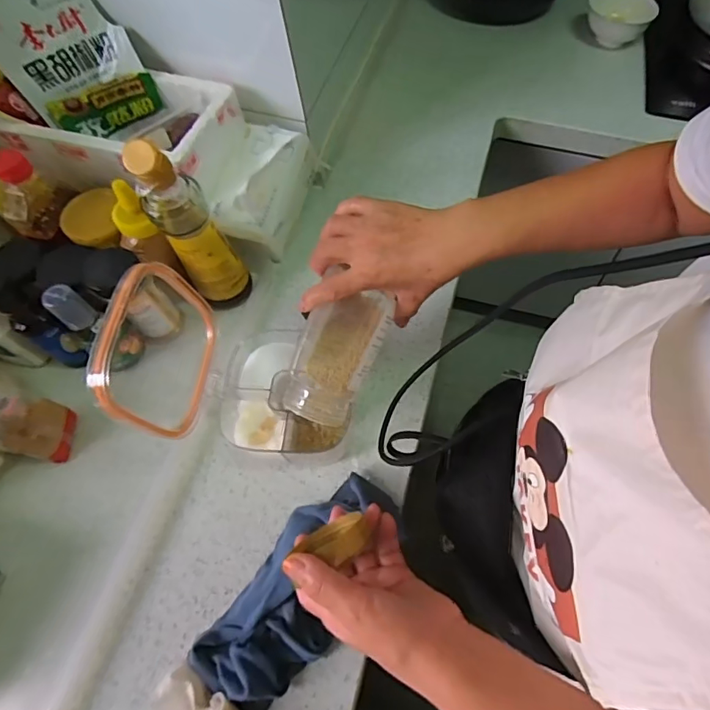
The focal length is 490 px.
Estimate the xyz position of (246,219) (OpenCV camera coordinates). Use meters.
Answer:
(-0.129, -0.176, 0.613)

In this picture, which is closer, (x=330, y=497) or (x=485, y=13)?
(x=330, y=497)

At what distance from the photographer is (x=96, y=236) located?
0.566m

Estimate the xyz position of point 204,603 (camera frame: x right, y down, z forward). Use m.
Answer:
(-0.137, 0.232, 0.524)

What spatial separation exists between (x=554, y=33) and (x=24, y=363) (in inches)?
41.48

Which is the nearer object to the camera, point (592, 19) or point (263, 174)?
point (263, 174)

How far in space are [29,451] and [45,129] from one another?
0.361 m

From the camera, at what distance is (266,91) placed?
0.675m

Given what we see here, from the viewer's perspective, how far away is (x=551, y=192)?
0.364 meters

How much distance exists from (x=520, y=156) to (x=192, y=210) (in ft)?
2.080

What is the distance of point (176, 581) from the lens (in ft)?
1.756

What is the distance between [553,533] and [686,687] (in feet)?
0.280

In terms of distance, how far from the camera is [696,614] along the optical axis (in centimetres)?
19.1

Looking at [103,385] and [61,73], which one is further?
[61,73]

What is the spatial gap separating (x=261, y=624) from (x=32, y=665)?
211mm

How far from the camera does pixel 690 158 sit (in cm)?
25.2

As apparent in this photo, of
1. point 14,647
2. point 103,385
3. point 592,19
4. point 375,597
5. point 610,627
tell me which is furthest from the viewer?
point 592,19

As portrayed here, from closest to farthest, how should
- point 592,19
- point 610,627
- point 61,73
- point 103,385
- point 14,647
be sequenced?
point 610,627, point 103,385, point 14,647, point 61,73, point 592,19

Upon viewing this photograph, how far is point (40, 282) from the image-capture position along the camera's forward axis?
0.575 meters

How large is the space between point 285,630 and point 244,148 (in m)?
0.539

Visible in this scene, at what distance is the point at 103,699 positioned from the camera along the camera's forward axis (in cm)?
50.1

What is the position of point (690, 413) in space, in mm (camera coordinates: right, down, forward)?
(157, 26, 211)

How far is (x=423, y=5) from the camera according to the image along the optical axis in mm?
917
